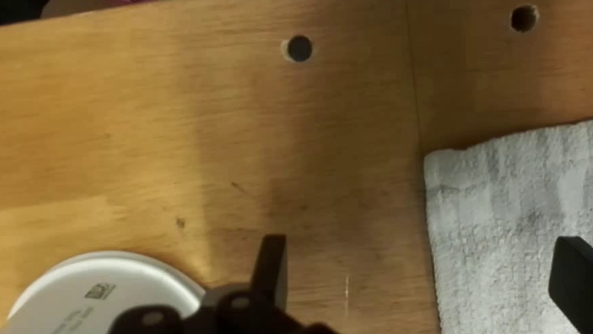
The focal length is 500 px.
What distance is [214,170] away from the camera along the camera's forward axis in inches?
7.87

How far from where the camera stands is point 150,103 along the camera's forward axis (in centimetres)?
19.7

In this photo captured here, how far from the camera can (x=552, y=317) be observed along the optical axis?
0.194 meters

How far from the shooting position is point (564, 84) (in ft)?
0.583

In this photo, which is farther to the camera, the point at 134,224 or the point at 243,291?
the point at 134,224

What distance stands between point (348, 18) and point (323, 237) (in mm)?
85

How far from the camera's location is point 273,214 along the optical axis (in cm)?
20.1

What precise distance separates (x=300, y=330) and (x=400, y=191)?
0.351 feet

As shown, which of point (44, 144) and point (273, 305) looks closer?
point (273, 305)

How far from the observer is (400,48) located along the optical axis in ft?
0.594

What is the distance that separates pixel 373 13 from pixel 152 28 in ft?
0.268

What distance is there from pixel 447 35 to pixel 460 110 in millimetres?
28

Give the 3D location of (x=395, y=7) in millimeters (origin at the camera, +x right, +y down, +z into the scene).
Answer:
(36, -57, 178)

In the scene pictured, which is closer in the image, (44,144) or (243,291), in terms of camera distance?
(243,291)

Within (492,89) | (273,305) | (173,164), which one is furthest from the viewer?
(173,164)

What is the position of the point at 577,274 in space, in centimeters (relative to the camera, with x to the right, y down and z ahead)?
(8.1, 3.1, 13.8)

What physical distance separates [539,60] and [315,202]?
9.9 centimetres

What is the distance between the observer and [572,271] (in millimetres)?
141

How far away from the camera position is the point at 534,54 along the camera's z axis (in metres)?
0.177

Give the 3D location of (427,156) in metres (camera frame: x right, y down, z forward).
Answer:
(0.050, -0.004, 0.187)

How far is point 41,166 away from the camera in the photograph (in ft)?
0.678

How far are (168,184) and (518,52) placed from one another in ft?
0.470

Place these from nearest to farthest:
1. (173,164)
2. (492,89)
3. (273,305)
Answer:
1. (273,305)
2. (492,89)
3. (173,164)
